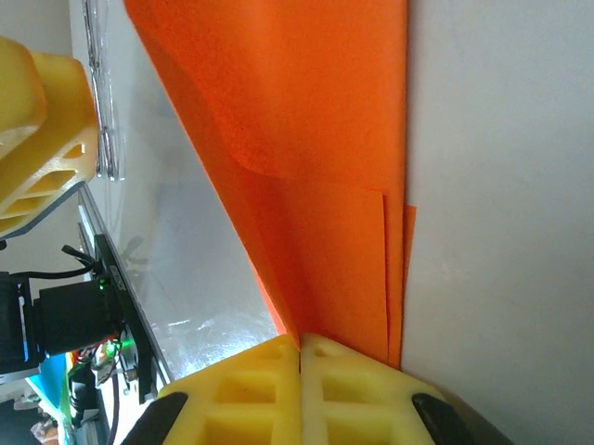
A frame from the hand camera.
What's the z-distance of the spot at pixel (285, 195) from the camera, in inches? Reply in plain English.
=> The spot at pixel (285, 195) has a depth from the camera of 3.9 in.
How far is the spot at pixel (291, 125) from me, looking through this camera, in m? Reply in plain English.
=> The spot at pixel (291, 125) lies at roughly 0.092 m from the camera.
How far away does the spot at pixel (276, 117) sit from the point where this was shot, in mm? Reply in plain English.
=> The spot at pixel (276, 117) has a depth from the camera of 96 mm.
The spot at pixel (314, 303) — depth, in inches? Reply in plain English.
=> The spot at pixel (314, 303) sits 3.7 in from the camera.
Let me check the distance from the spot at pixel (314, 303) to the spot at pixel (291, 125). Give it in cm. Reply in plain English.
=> The spot at pixel (314, 303) and the spot at pixel (291, 125) sit about 4.6 cm from each other.
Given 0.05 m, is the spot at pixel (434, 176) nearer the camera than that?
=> no
